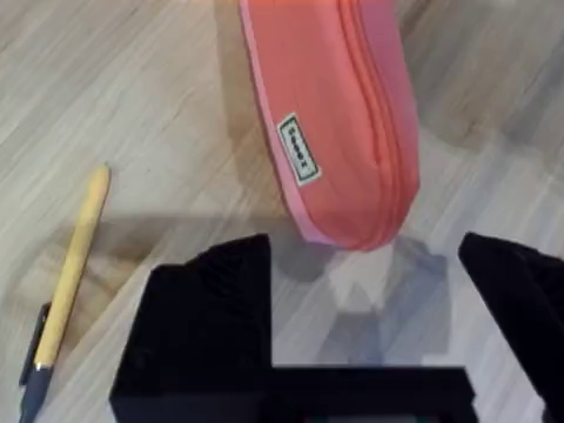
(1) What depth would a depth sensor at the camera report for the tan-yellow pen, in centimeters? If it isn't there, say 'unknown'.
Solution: Judging by eye, the tan-yellow pen is 23.4 cm from the camera.
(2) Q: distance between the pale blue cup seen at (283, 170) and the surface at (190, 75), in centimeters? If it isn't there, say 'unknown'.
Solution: unknown
